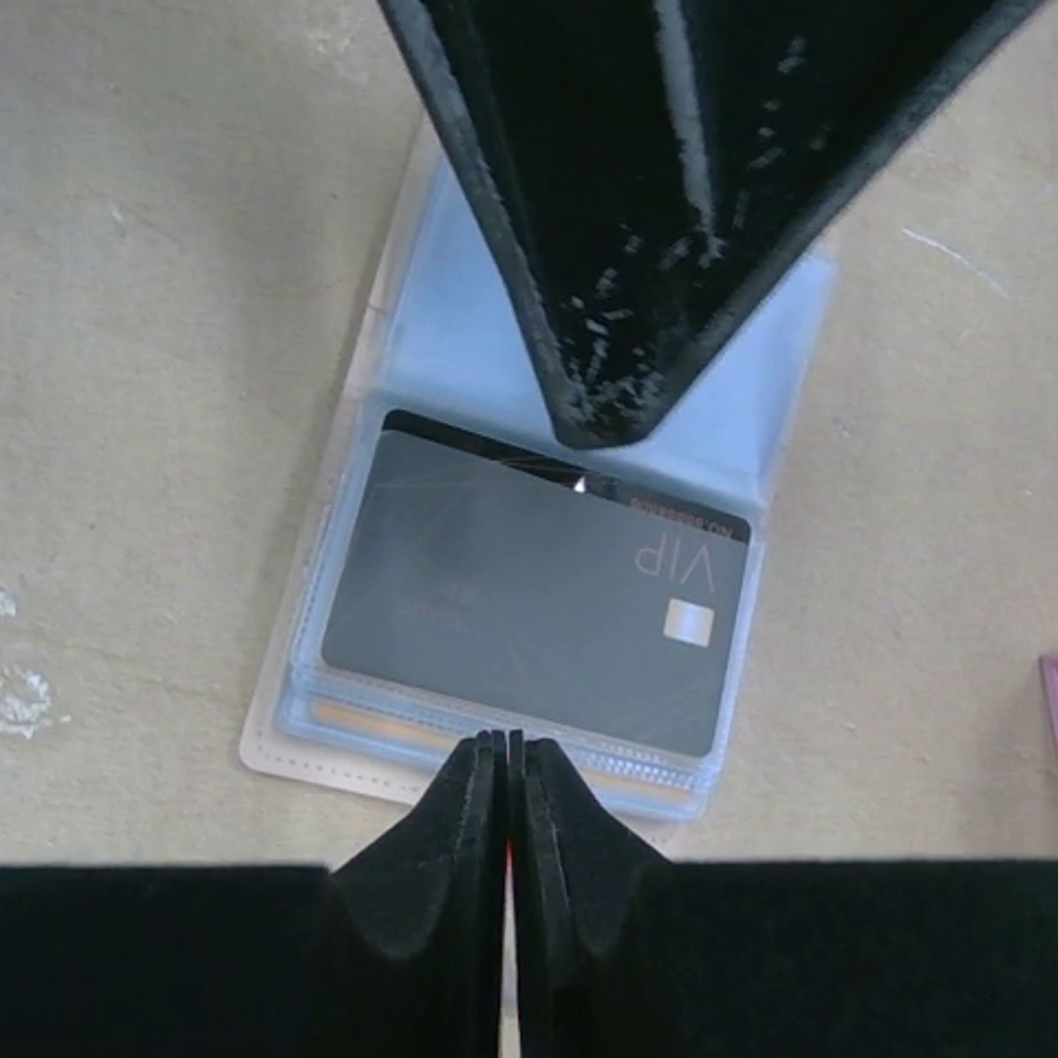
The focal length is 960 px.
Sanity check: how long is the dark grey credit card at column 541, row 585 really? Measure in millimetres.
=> 85 millimetres
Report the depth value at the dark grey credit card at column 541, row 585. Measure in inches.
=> 7.8 inches
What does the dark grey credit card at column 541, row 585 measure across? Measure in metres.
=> 0.053 metres
